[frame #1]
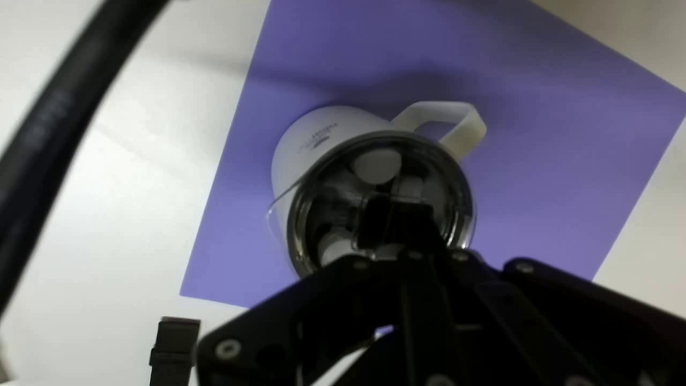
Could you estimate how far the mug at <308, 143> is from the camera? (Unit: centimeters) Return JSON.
{"answer_cm": 19.2}
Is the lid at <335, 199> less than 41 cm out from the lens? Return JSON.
{"answer": true}
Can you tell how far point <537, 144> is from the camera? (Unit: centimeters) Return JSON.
{"answer_cm": 29.0}
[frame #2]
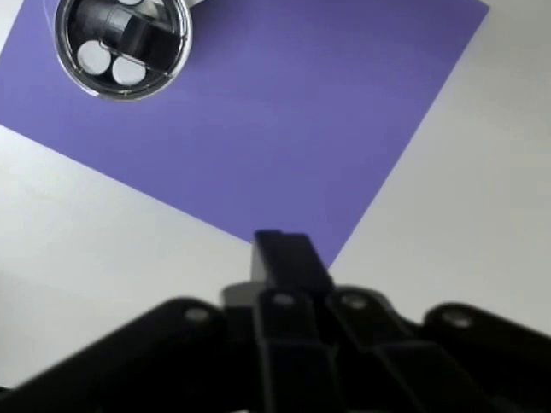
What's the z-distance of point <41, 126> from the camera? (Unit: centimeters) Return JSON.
{"answer_cm": 47.3}
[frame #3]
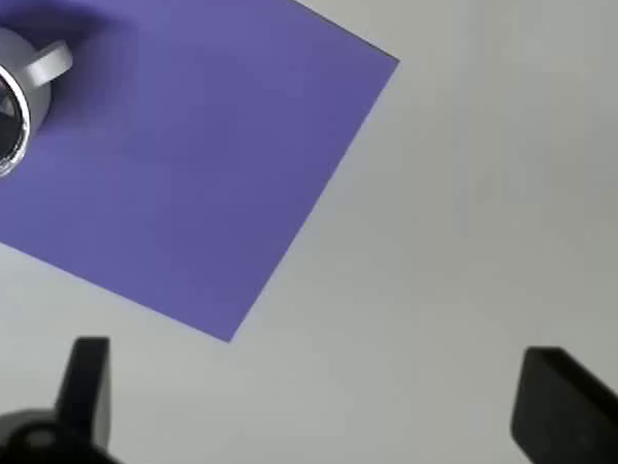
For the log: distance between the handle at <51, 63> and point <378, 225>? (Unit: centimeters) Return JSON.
{"answer_cm": 28.7}
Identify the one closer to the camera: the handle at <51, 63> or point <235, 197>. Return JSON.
{"answer": "handle at <51, 63>"}
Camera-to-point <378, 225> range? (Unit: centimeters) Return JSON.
{"answer_cm": 62.0}
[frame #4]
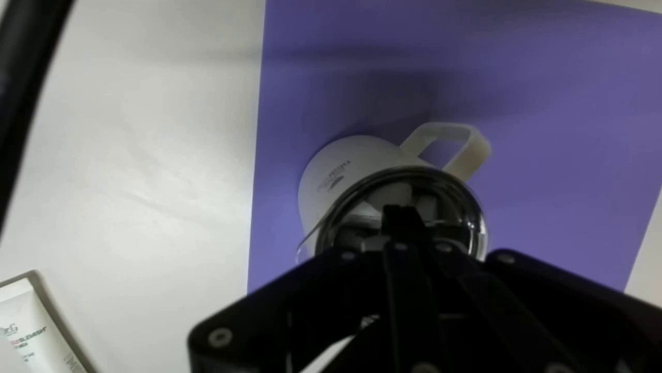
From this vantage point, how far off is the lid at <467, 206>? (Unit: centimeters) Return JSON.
{"answer_cm": 17.6}
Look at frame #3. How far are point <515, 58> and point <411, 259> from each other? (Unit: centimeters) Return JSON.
{"answer_cm": 16.7}
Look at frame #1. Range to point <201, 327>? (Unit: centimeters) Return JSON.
{"answer_cm": 27.5}
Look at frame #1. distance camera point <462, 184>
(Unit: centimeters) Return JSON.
{"answer_cm": 16.9}
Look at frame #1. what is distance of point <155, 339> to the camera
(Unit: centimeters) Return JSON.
{"answer_cm": 27.0}
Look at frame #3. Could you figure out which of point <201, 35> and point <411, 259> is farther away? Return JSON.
{"answer": "point <411, 259>"}
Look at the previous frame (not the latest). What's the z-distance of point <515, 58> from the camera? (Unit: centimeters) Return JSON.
{"answer_cm": 58.9}
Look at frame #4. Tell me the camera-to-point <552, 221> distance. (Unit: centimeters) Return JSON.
{"answer_cm": 30.5}
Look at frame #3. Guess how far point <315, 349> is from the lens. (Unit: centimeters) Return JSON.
{"answer_cm": 65.5}
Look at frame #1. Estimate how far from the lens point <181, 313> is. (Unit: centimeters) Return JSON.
{"answer_cm": 26.8}
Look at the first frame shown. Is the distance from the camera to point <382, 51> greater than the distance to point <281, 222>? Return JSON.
{"answer": true}
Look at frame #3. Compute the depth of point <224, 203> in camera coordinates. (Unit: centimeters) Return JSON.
{"answer_cm": 58.9}
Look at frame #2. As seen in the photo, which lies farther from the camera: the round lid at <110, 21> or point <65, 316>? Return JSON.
{"answer": "point <65, 316>"}
